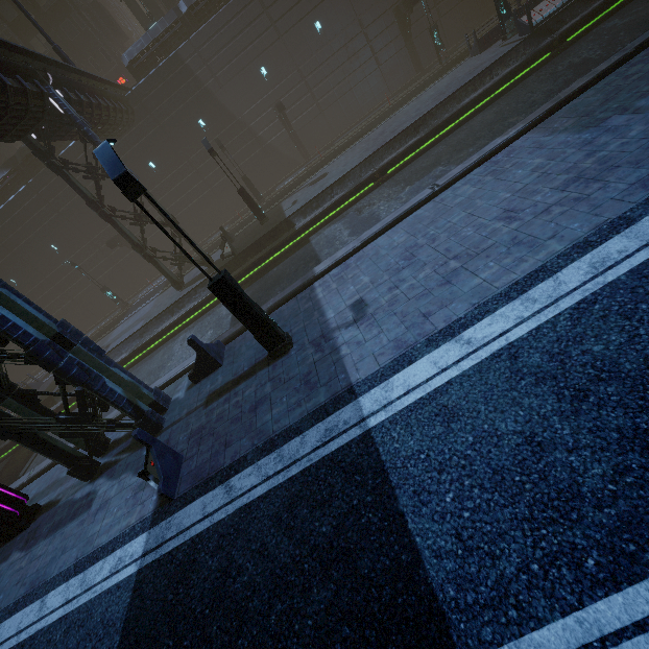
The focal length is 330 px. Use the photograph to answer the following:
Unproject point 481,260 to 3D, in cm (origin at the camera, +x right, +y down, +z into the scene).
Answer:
(316, -129, 673)

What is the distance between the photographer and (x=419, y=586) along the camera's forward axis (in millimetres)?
3537

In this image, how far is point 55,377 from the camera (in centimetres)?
799

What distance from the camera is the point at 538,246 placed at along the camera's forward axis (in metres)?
6.08

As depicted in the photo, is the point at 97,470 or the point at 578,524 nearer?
the point at 578,524

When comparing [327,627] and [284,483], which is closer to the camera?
[327,627]

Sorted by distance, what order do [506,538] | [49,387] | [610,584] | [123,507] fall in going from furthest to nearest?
[49,387] > [123,507] > [506,538] > [610,584]

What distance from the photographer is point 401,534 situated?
13.1ft

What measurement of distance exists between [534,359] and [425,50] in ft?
114

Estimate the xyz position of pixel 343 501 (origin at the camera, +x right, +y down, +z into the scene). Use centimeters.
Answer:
(28, 251, 473)

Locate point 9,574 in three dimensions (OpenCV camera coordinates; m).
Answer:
(-8.11, 6.46, 8.57)

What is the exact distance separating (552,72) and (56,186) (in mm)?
35698

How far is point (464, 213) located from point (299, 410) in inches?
246

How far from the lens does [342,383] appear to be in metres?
6.49

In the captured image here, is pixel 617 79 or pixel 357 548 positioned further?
pixel 617 79

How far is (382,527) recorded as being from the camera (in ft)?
13.7

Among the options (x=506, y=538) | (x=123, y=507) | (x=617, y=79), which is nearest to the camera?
(x=506, y=538)

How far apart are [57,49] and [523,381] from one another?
28.8 meters

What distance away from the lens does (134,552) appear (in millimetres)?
6470

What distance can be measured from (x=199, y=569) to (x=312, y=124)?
33.0m

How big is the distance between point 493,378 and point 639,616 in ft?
8.63

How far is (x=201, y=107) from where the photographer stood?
2797cm

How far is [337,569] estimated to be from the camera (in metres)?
4.13
